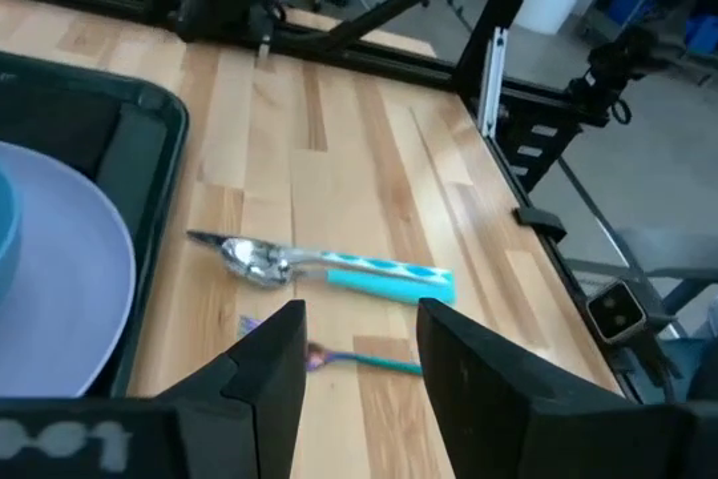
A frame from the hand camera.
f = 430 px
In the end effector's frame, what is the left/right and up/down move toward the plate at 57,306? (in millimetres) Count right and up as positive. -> (-176, -70)
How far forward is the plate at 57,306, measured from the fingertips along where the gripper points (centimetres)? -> 13.7
